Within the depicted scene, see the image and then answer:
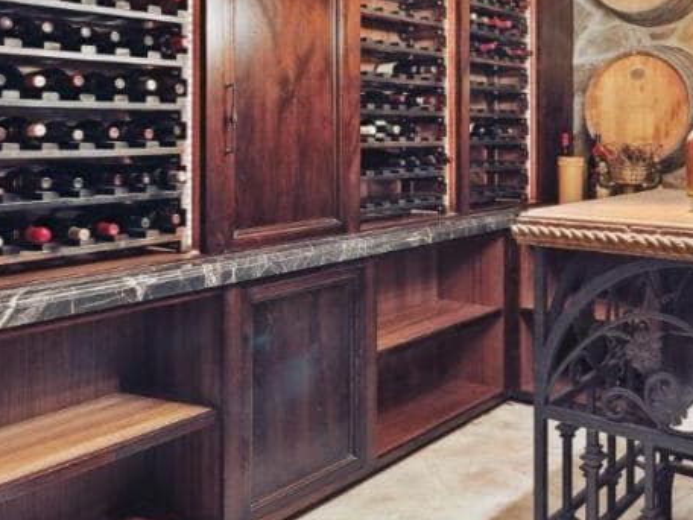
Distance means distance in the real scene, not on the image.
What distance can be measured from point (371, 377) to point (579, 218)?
1.62m

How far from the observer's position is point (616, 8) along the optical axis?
4.22 meters

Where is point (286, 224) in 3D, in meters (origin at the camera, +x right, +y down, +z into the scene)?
(-0.20, -0.15, 3.04)

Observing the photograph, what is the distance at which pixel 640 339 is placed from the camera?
1.93 m

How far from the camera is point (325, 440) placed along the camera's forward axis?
326 cm

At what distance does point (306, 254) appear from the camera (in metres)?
2.97

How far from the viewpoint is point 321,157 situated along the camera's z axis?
314 cm

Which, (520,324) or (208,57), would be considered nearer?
(208,57)

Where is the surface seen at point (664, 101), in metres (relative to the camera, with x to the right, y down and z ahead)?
(1.75, -0.87, 4.17)

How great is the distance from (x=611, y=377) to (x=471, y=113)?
1987mm

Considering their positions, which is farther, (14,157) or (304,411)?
(304,411)

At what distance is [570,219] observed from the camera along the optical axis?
6.37ft

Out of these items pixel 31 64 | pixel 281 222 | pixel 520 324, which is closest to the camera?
pixel 31 64

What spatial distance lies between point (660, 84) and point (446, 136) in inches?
52.7

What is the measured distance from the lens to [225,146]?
109 inches

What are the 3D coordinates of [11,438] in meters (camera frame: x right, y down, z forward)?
(-0.95, 0.49, 2.66)

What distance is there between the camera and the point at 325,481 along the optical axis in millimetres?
3255

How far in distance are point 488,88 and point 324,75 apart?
3.92 ft

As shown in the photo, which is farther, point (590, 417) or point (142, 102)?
point (142, 102)

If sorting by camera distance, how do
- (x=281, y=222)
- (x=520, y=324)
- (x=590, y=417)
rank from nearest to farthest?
(x=590, y=417) → (x=281, y=222) → (x=520, y=324)

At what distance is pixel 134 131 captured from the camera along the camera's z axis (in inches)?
103

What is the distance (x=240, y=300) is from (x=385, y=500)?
1019 mm

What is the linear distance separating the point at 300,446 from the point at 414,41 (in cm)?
185
